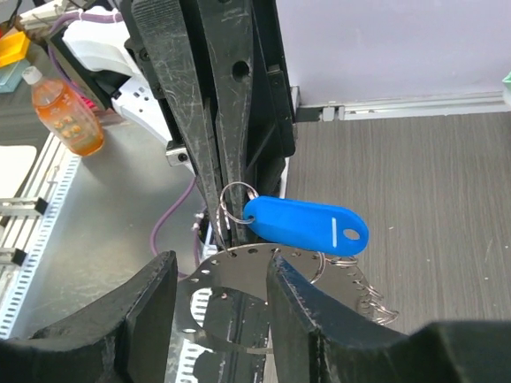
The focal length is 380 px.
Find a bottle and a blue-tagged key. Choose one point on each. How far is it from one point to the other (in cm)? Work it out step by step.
Bottle: at (67, 117), depth ≈ 74.7 cm
Blue-tagged key: at (319, 227), depth ≈ 13.5 cm
Gap in the image plane ≈ 40.0 cm
Depth gap = 74.7 − 13.5 = 61.2 cm
Straight-line distance = √(gap in the image plane² + depth gap²) = √(40.0² + 61.2²) = 73.1 cm
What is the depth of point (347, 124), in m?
0.697
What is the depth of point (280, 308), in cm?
10.6
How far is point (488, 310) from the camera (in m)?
0.492
